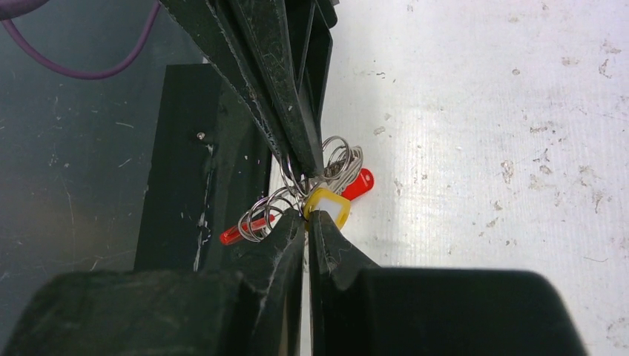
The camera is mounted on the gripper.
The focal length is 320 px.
An arm moving in from the image's right side grabs the first object it reaches horizontally. Which is it, the yellow key located at (331,203) or the red key located at (230,236)?
a: the yellow key
b: the red key
a
If a robot mixed up left and right and fetched what it thought was the right one of the yellow key located at (331,203) and the red key located at (230,236) in this image, which would it bring, the red key located at (230,236) or the yellow key located at (331,203)?
a: the yellow key
b: the red key
b
Which would a lidar pulse from the camera bounce back from later: the yellow key located at (331,203) or the red key located at (230,236)?
a: the red key
b: the yellow key
a
Applying a synthetic depth-of-field filter focused right near the lens, which would lose more detail, the yellow key located at (331,203) or the red key located at (230,236)?
a: the red key
b: the yellow key
a
